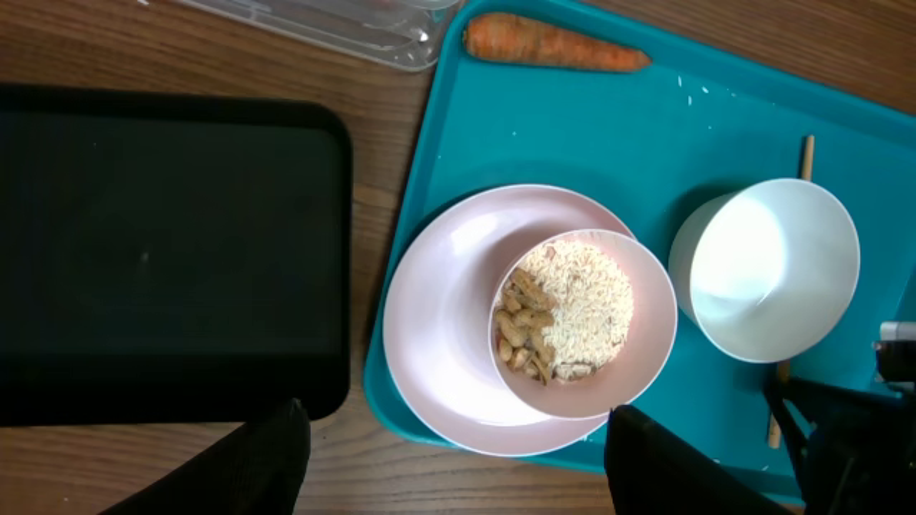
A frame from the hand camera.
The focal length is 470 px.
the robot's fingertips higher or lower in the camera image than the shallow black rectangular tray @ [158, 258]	lower
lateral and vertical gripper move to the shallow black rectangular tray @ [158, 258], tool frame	left by 18.9 centimeters / down by 5.5 centimeters
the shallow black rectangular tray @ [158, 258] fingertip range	27.4 centimeters
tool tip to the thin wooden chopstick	36.5 centimeters
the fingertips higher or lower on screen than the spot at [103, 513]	higher
